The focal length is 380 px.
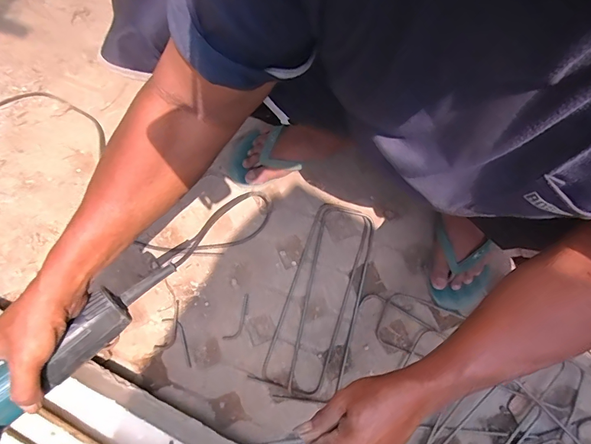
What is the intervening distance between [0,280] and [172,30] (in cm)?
69.9

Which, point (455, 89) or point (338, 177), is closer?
point (455, 89)

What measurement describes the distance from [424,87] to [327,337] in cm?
52.6

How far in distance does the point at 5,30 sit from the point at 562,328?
111.7 cm

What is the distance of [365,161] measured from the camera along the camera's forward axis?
75.6 cm

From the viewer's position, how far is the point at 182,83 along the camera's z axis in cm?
32.5

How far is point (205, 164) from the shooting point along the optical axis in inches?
15.71

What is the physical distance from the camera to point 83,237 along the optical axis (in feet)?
1.228

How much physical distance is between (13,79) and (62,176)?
245 millimetres

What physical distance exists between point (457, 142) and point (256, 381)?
0.552m

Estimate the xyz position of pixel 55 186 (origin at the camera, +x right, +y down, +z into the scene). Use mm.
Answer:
(-478, -70, 763)

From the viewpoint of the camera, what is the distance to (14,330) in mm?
371

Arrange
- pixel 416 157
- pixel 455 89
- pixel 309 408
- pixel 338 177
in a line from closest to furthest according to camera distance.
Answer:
pixel 455 89 → pixel 416 157 → pixel 309 408 → pixel 338 177

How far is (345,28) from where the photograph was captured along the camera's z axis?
0.776 ft

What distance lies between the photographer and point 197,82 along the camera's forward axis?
314 millimetres

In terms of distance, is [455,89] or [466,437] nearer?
[455,89]

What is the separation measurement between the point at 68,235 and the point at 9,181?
536 mm

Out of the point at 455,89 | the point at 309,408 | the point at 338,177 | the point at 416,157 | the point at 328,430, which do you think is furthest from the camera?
the point at 338,177

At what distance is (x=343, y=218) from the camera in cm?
73.6

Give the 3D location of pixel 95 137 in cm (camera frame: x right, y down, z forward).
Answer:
(-40.4, -17.1, 77.3)

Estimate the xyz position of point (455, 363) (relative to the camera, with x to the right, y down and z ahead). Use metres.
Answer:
(0.159, 0.140, 0.380)

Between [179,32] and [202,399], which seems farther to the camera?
[202,399]

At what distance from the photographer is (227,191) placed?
2.449 feet
